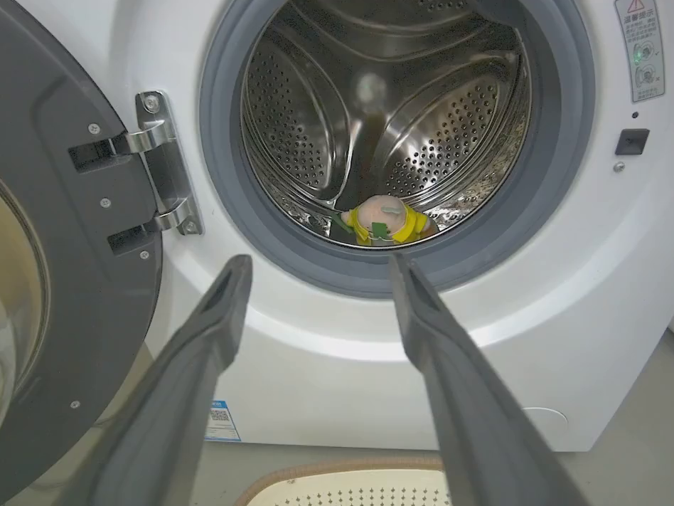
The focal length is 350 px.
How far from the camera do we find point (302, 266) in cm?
38.6

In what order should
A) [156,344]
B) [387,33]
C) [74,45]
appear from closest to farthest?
[74,45] < [156,344] < [387,33]

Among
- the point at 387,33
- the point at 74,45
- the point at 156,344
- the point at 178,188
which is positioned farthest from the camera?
the point at 387,33

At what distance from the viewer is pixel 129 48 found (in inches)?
10.72

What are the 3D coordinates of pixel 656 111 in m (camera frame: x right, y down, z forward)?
(0.263, -0.116, 0.279)

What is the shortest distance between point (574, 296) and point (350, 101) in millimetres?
462

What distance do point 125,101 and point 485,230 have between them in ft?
1.229

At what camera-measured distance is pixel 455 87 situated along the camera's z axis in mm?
595

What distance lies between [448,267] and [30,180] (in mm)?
371

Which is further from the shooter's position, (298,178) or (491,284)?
(298,178)

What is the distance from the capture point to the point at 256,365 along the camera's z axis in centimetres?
44.9

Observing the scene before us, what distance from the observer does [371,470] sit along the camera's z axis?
407 mm

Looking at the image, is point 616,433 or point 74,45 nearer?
point 74,45

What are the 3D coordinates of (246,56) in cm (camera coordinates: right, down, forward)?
(-7.5, -16.1, 27.8)

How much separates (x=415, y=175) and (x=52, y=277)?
0.563 meters

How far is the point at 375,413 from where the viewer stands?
1.612 ft

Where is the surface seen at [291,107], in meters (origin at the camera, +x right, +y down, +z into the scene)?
(-0.081, -0.253, 0.597)

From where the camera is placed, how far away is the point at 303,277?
0.393 m

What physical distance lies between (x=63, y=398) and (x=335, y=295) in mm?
279

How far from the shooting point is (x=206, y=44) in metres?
0.276

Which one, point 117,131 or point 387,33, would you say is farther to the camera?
point 387,33

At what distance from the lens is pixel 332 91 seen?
0.606 metres

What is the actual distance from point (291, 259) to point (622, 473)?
590 millimetres
